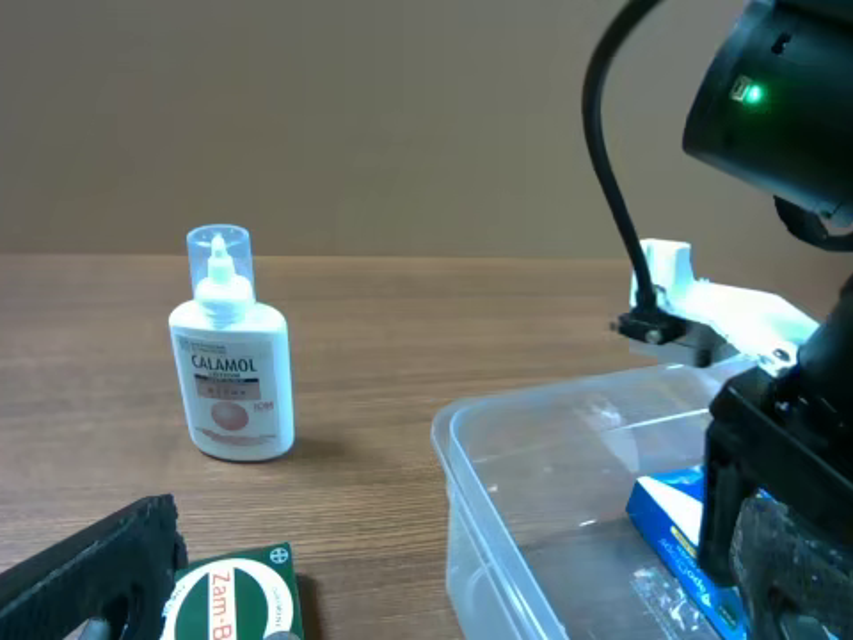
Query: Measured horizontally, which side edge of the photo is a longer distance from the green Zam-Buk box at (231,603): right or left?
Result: Right.
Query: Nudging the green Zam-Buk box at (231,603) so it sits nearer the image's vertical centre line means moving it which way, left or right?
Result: Right.
